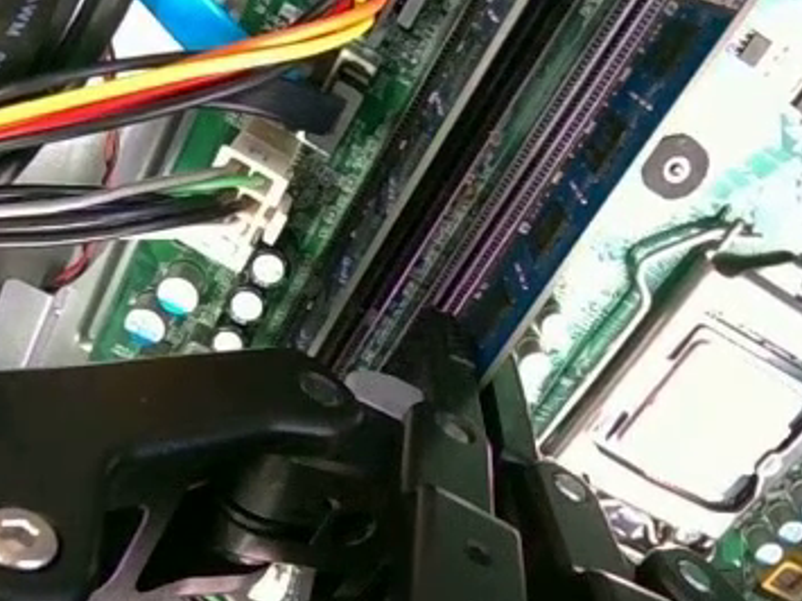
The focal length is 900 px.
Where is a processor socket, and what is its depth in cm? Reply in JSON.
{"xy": [724, 387], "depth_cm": 18.1}
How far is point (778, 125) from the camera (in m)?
0.158
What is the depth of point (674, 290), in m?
0.173
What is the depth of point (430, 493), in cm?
10.4
